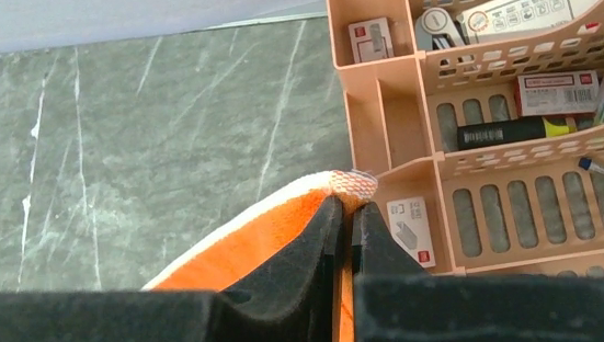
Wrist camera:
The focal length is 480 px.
<question>Is the rack near column 380, row 110 nearer than 0.8 m to the camera or not? (yes/no)</question>
<answer>yes</answer>
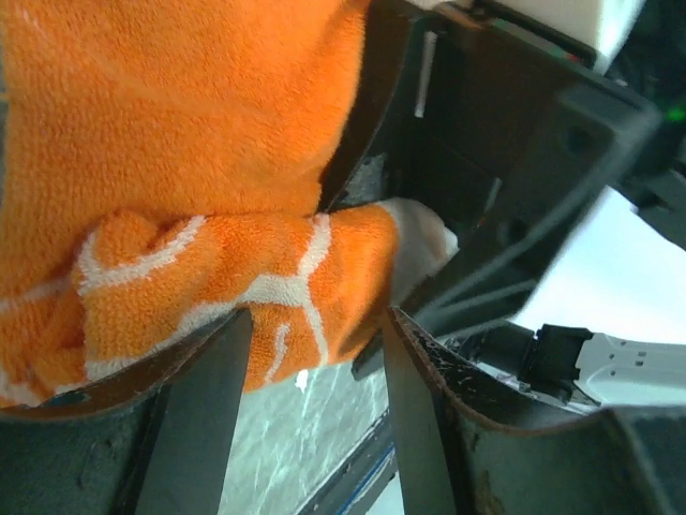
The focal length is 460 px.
<question>Is the orange towel near column 200, row 138 nearer than 0.05 m to the camera or not? (yes/no)</question>
<answer>no</answer>
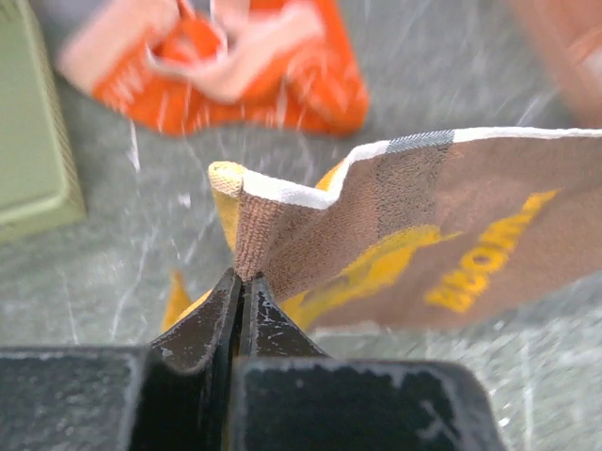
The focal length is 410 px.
<question>Is the point at column 127, row 321 nearer than 0.18 m to the camera or not? (yes/no)</question>
<answer>no</answer>
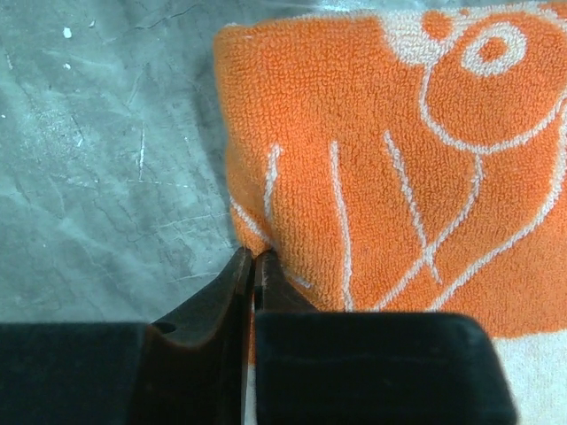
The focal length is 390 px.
<question>Is the orange towel near column 438, row 177 nearer than 0.3 m to the camera or not? (yes/no)</question>
<answer>yes</answer>
